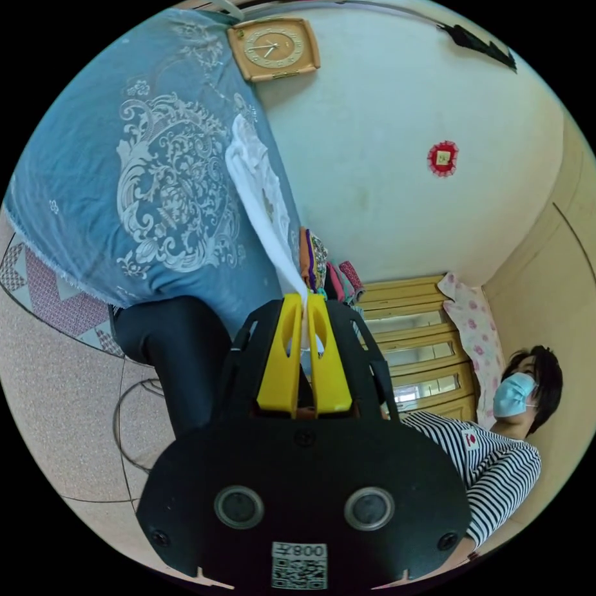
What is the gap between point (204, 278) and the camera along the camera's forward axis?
32.3 centimetres

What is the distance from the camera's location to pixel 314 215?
143.7 cm

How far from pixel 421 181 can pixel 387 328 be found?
1623 millimetres

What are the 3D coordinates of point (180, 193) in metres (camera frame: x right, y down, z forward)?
(-0.223, -0.196, 0.265)

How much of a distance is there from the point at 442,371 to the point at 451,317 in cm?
65.2

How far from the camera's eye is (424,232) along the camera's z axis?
148.5 centimetres

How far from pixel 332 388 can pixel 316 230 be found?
5.475 ft

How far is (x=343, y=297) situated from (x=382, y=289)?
0.86 meters

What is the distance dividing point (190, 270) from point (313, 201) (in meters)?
1.29

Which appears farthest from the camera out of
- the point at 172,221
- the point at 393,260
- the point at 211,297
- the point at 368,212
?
the point at 393,260

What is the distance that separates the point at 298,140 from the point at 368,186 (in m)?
0.61

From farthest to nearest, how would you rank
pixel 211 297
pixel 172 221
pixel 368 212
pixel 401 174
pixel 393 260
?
pixel 393 260 > pixel 368 212 > pixel 401 174 > pixel 211 297 > pixel 172 221

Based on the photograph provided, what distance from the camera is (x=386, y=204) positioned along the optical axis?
1281 millimetres

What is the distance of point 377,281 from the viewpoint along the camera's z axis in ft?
7.58

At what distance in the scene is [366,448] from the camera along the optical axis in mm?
42

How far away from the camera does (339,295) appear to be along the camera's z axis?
165.3 cm

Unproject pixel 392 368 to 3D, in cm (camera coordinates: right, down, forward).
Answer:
(107.0, 79.4, 178.2)

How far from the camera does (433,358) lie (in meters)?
1.67

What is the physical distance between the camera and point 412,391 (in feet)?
5.21

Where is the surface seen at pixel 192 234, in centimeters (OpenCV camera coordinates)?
(-20.2, -12.0, 30.0)

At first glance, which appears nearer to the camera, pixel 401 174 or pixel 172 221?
pixel 172 221

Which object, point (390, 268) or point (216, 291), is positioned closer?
point (216, 291)

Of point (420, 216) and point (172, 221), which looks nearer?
point (172, 221)
